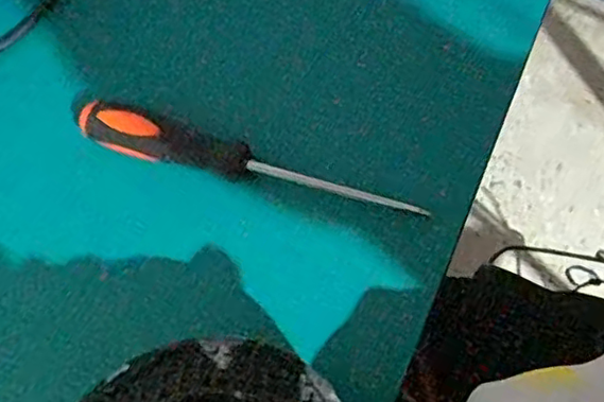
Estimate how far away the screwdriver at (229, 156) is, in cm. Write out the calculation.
Edge pixels: (74, 109), (426, 216)
Physical size across the view ≈ 19.1 cm
Apparent size = √((426 − 74)² + (216 − 109)²) = 368 px
Focal length ≈ 640 px
Distance = focal length × physical size / apparent size = 640 × 19.1 / 368 = 33.2 cm
